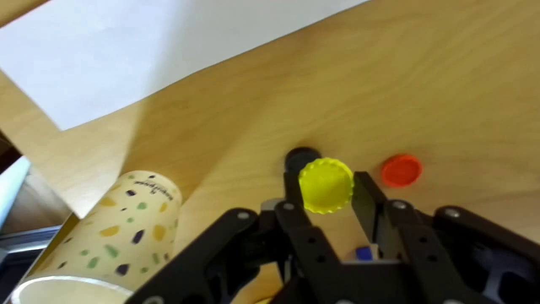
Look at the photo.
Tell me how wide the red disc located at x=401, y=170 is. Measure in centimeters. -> approximately 3.1 centimetres
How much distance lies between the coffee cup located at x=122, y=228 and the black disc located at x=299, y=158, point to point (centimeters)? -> approximately 13.5 centimetres
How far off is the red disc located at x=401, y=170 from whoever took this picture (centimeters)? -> approximately 24.7 centimetres
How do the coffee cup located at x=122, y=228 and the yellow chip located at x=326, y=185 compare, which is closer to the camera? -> the yellow chip
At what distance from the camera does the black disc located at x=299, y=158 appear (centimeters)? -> approximately 23.9 centimetres
